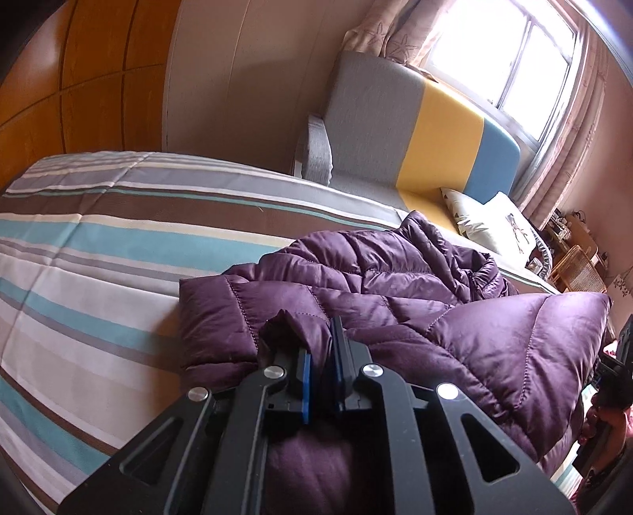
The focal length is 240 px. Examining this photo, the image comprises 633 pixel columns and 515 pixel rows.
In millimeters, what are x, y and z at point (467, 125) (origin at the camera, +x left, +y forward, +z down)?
(-709, 828, -638)

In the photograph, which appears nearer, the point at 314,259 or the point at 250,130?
the point at 314,259

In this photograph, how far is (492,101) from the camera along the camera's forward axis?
942 mm

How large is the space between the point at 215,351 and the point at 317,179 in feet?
1.596

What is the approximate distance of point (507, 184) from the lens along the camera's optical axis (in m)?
0.992

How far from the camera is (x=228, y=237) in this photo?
0.229m

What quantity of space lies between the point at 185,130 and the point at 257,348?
146.9 centimetres

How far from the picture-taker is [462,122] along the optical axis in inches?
32.38

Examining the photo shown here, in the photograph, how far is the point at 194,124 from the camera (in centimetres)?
109.0

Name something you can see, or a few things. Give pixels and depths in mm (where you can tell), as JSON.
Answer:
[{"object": "sofa", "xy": [415, 130], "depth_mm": 854}, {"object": "striped bedspread", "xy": [98, 277]}, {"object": "quilted shiny purple puffer jacket", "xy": [396, 285], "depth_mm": 197}, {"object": "striped bed", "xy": [98, 245]}]

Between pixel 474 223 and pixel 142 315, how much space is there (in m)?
0.877

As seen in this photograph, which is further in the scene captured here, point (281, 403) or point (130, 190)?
point (130, 190)

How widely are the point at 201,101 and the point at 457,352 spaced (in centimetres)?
146.7

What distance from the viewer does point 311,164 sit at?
53.1 centimetres

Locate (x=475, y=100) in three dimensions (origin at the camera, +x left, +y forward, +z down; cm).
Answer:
(-95.8, 95.9, -97.0)

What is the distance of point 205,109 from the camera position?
1039 mm

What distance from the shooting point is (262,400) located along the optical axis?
0.211 ft

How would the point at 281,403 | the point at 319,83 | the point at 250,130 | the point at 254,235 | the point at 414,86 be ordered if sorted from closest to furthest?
1. the point at 281,403
2. the point at 254,235
3. the point at 414,86
4. the point at 319,83
5. the point at 250,130
